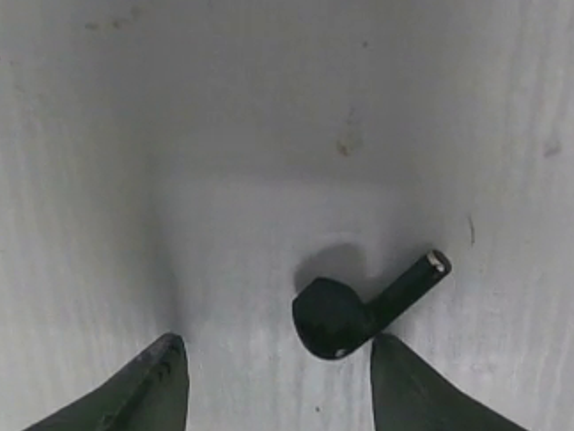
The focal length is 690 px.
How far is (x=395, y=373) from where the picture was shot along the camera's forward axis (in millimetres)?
121

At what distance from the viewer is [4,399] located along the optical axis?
16.5cm

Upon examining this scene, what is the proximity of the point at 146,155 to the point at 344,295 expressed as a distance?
0.048 m

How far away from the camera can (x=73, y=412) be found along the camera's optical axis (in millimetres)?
98

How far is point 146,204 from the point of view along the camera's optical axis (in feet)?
0.444

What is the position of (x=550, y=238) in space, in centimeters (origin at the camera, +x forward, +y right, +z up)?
(13.3, 5.1, -0.5)

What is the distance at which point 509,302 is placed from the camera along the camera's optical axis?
0.462 ft

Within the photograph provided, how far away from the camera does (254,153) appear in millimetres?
129

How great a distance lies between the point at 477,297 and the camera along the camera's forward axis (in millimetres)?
141

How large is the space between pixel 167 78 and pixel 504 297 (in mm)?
79

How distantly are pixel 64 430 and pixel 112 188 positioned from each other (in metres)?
0.055

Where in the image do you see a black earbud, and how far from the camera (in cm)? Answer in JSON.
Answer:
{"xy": [337, 314], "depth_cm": 13.9}

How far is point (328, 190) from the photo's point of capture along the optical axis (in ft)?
0.430

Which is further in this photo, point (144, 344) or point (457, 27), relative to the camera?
point (144, 344)

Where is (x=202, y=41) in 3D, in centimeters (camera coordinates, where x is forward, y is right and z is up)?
(11.9, -1.4, 2.9)

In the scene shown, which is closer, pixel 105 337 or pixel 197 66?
pixel 197 66

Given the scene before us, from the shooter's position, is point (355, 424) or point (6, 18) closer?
point (6, 18)

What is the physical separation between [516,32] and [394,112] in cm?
2.3
